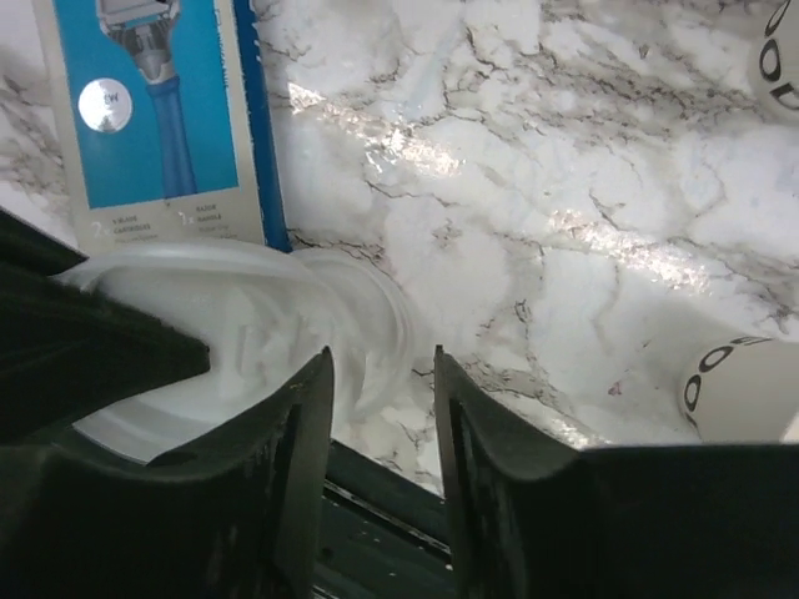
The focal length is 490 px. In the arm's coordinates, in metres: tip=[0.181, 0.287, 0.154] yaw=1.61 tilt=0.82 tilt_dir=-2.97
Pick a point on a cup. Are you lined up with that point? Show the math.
Cup: at (739, 387)
Going straight down, the gripper lands at: (426, 321)
Offset right in the picture ≈ 0.140 m
Offset up in the picture ≈ -0.022 m
Picture right, in the arm's axes = (cos(yaw), sin(yaw)) = (cos(1.61), sin(1.61)) = (-0.039, 0.999)
Picture up, in the arm's axes = (-sin(yaw), cos(yaw)) = (-0.999, -0.039)
Move = offset right × picture right + offset up × picture up = 0.140 × (-0.039, 0.999) + (-0.022) × (-0.999, -0.039) = (0.017, 0.141) m
New position = tip + move = (0.181, 0.287) + (0.017, 0.141) = (0.198, 0.428) m
Length of the move = √(0.017² + 0.141²) = 0.142 m
Lined up (within 0.02 m)? 0.142 ≥ 0.02, so no
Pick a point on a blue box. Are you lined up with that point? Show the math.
Blue box: at (159, 86)
Going straight down, the gripper lands at: (426, 321)
Offset right in the picture ≈ -0.140 m
Offset up in the picture ≈ 0.131 m
Picture right, in the arm's axes = (cos(yaw), sin(yaw)) = (cos(1.61), sin(1.61)) = (-0.039, 0.999)
Picture up, in the arm's axes = (-sin(yaw), cos(yaw)) = (-0.999, -0.039)
Move = offset right × picture right + offset up × picture up = -0.140 × (-0.039, 0.999) + 0.131 × (-0.999, -0.039) = (-0.125, -0.145) m
New position = tip + move = (0.181, 0.287) + (-0.125, -0.145) = (0.056, 0.142) m
Length of the move = √((-0.125)² + (-0.145)²) = 0.191 m
Lined up (within 0.02 m)? 0.191 ≥ 0.02, so no
